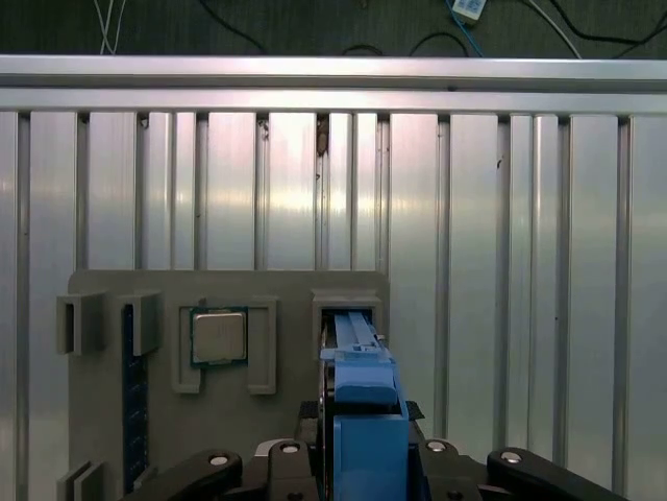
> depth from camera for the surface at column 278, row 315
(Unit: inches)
Its depth is about 10.4 in.
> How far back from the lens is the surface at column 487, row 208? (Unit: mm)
It's 273 mm away.
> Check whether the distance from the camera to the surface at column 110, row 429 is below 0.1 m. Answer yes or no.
no
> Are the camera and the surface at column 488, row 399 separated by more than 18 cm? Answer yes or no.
yes
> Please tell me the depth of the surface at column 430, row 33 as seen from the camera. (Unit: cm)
That's 112.2 cm.
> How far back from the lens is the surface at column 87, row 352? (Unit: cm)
I'd say 24.8 cm.
